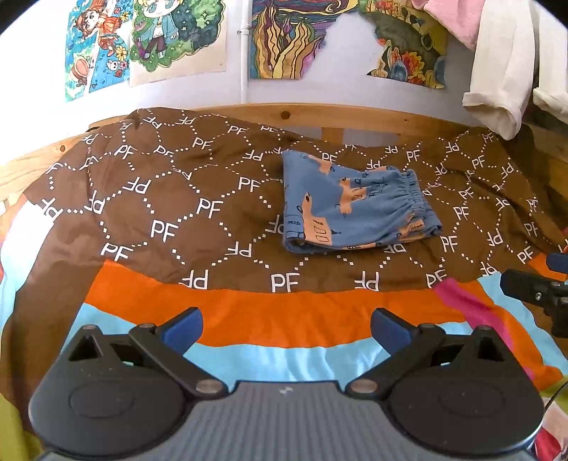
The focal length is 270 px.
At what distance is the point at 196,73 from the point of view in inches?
19.39

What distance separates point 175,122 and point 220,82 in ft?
0.642

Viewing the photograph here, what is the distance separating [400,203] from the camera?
31.7 centimetres

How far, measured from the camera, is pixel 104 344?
0.070 m

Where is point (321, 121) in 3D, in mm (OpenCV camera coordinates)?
(73, -270, 522)

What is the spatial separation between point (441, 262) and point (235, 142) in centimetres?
37.4

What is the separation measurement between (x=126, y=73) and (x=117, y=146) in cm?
36.6

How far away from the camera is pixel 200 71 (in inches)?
19.37

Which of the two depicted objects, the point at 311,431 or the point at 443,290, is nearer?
the point at 311,431

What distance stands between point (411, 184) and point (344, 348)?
0.245 m

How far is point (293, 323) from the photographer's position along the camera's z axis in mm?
246

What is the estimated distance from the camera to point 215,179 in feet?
1.147

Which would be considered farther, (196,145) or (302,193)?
(196,145)

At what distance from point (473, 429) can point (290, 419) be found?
4.1cm

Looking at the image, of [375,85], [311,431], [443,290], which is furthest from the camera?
[375,85]

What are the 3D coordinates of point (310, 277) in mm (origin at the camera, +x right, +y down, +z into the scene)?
(25, 35, 291)

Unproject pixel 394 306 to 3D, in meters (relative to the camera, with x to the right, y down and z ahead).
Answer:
(0.117, 0.066, 0.266)

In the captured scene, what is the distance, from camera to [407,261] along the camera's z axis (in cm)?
30.6

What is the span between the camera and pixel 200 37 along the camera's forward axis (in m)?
0.446

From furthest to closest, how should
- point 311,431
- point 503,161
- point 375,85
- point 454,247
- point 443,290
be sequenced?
point 375,85, point 503,161, point 454,247, point 443,290, point 311,431

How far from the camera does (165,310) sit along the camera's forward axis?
22.6 cm

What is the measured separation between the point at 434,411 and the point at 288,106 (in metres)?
0.568

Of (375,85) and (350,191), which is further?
(375,85)
